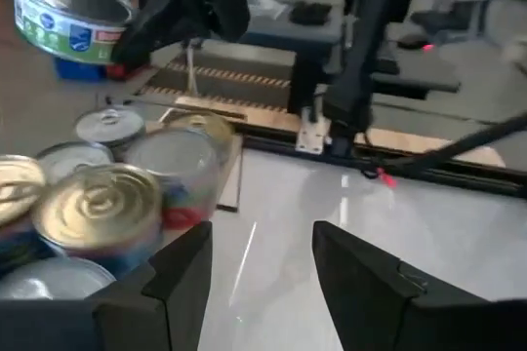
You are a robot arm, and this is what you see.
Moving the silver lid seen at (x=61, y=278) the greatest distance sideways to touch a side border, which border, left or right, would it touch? right
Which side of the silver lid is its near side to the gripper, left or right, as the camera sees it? right
